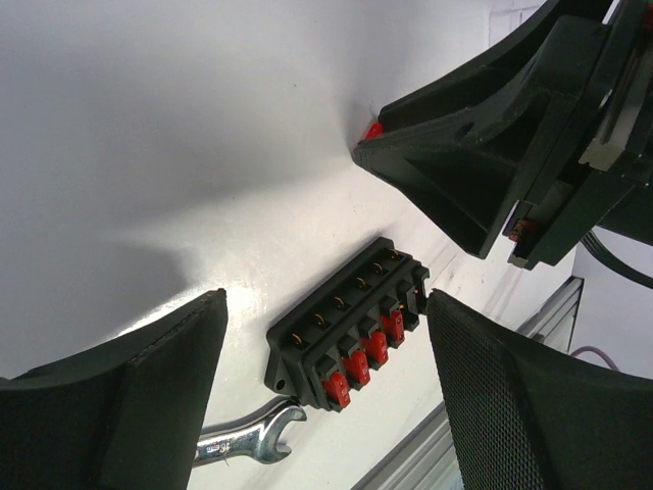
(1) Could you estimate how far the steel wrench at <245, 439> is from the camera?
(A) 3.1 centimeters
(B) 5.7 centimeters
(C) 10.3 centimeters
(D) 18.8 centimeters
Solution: D
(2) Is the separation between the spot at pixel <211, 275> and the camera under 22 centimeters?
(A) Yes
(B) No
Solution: A
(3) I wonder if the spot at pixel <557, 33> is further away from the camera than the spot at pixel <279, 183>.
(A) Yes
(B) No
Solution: B
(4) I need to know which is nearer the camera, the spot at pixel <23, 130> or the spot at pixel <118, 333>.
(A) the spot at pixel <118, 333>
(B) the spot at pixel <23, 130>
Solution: B
